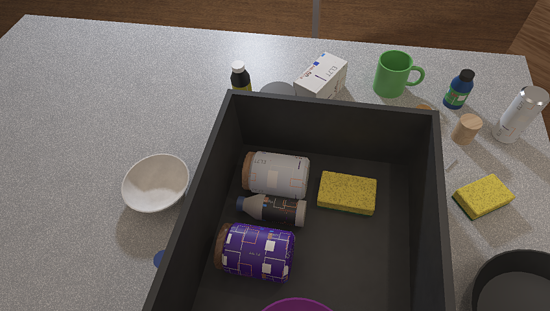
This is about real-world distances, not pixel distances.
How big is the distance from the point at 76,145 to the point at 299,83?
568 mm

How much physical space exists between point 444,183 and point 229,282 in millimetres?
410

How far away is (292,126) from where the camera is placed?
28.51 inches

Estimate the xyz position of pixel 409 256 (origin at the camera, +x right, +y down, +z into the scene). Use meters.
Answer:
(0.251, 0.189, 0.642)

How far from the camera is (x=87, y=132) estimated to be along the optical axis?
86.9cm

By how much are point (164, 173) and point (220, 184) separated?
0.568ft

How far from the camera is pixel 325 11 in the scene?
7.733 feet

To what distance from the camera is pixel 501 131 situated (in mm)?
758

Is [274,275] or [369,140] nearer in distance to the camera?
[274,275]

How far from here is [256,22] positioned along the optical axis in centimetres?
233.6

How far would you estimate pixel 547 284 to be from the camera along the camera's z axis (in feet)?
1.969

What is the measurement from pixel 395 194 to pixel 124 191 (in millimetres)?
565

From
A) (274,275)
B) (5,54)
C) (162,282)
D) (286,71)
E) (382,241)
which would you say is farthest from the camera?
(5,54)

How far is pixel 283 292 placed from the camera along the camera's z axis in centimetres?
61.9

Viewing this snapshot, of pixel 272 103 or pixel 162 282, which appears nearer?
pixel 162 282

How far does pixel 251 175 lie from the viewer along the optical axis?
0.675 metres

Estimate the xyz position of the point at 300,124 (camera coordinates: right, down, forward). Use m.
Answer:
(0.053, -0.064, 0.713)
